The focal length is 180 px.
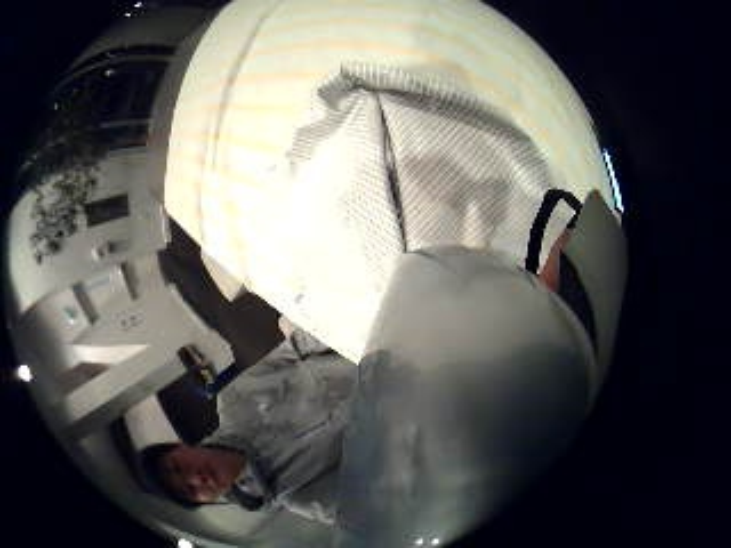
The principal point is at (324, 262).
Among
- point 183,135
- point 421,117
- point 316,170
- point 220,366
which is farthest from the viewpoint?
point 220,366

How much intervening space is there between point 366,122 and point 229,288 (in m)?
1.218

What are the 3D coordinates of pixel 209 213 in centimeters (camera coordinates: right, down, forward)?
(-28.7, -12.1, 38.3)

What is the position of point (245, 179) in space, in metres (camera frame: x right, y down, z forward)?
(-0.144, -0.153, 0.290)

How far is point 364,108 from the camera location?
5.73 inches

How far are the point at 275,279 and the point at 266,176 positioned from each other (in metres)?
0.187

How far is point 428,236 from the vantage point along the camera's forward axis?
0.161 metres

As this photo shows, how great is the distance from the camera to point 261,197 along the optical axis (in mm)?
283

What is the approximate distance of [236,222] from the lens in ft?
1.108

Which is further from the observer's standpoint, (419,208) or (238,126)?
(238,126)

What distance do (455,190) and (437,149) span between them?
4.4 centimetres

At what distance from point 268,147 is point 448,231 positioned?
28.1cm

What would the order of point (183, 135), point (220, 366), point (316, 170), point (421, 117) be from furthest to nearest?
point (220, 366) > point (183, 135) > point (316, 170) > point (421, 117)

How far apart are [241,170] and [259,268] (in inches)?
7.68

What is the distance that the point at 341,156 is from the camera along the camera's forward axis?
17.5 cm

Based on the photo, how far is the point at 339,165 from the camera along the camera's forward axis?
180 millimetres

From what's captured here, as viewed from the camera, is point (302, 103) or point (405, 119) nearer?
point (405, 119)

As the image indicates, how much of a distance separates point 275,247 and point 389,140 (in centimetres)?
23.7

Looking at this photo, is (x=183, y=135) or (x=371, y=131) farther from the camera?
(x=183, y=135)

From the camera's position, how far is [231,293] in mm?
1109

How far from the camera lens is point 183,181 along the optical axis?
1.365 feet

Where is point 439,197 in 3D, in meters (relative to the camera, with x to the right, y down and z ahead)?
(0.112, -0.063, 0.147)

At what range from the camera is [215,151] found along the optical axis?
30.9 centimetres
